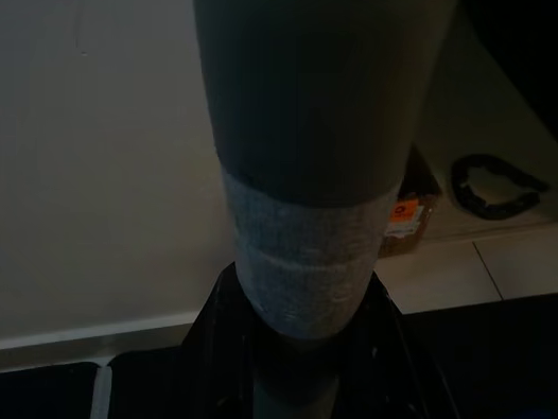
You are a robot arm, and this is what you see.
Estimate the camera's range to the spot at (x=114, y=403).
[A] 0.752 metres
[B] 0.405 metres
A

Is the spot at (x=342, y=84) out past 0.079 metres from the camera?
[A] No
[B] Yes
A

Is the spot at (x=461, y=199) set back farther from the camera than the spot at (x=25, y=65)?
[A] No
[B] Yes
B

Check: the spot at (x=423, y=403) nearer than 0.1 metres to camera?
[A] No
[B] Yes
B

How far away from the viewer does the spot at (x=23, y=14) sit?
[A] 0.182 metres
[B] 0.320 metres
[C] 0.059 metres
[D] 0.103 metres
B

